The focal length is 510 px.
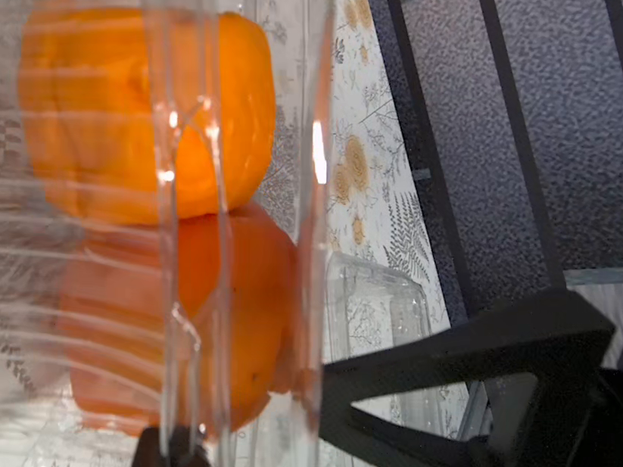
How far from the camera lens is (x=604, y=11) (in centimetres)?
54.2

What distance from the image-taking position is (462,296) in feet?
2.189

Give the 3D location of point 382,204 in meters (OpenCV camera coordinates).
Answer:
(0.057, -0.026, 0.492)

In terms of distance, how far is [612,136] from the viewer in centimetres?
57.0

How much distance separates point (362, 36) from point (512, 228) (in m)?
0.253

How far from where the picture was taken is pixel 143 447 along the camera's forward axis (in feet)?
0.277

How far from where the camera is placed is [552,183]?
60.1 cm

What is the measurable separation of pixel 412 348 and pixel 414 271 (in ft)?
1.273

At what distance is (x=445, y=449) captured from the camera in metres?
0.164

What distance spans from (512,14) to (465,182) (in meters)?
0.167

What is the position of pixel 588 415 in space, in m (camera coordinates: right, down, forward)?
(0.066, 0.042, 0.163)

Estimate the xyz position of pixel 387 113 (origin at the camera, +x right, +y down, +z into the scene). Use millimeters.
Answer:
(71, -114, 543)

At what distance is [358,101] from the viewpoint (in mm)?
479

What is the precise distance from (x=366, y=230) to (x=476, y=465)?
28.8 centimetres

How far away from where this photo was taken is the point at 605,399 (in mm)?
163

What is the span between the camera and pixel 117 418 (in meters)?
0.128
